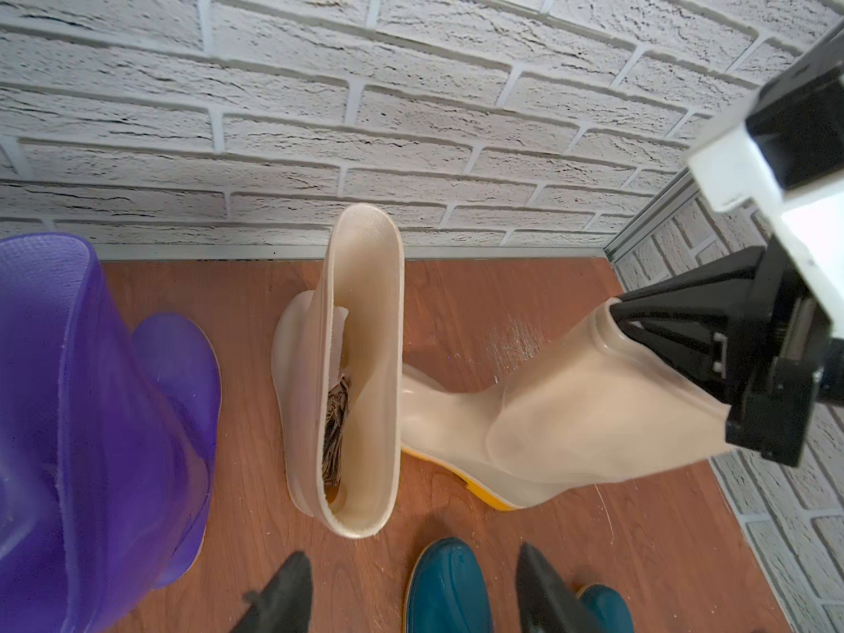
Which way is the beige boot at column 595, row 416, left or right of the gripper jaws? right
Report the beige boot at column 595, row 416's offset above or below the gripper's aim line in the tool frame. down 7.7 centimetres
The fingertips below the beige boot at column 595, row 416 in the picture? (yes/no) yes
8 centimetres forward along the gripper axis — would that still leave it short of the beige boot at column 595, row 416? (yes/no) yes
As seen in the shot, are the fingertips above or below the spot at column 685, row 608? above
